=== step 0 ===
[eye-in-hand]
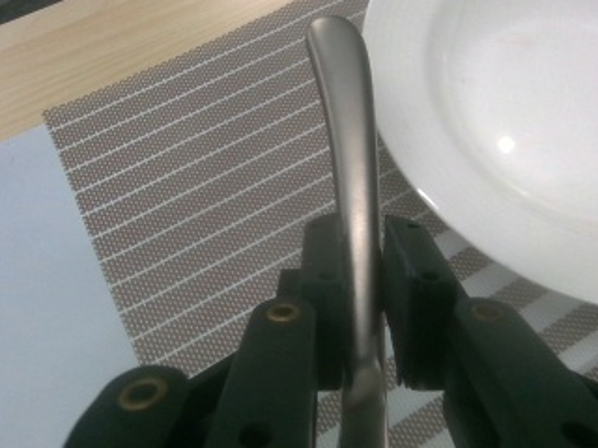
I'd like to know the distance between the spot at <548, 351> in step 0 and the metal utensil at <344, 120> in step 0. 0.064 meters
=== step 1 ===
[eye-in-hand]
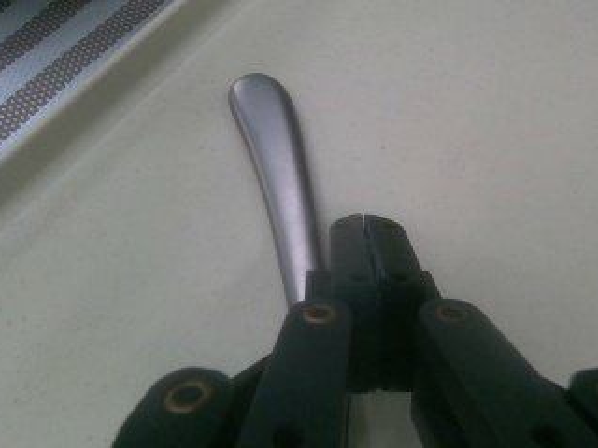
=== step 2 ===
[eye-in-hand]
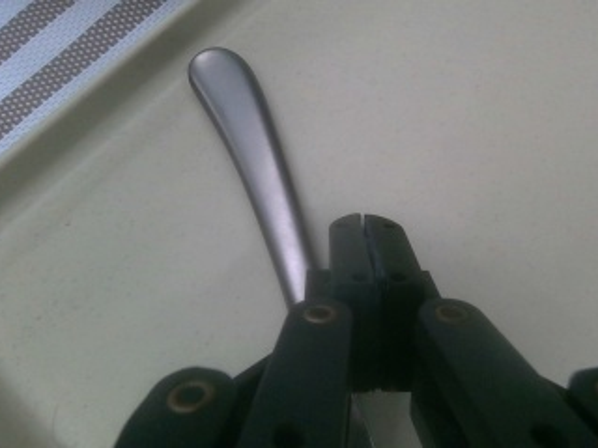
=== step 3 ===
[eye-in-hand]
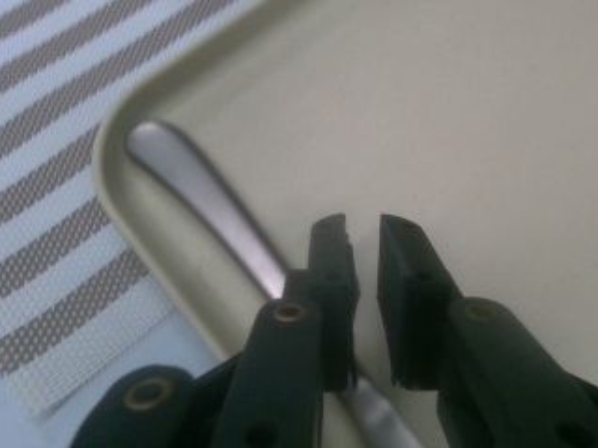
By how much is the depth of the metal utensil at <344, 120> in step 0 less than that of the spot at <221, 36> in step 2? 0.035 meters
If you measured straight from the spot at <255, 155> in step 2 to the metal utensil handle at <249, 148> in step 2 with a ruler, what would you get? 0.003 meters
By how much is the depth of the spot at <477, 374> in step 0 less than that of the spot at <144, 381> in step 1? 0.050 meters
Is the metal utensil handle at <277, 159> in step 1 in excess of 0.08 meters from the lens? yes
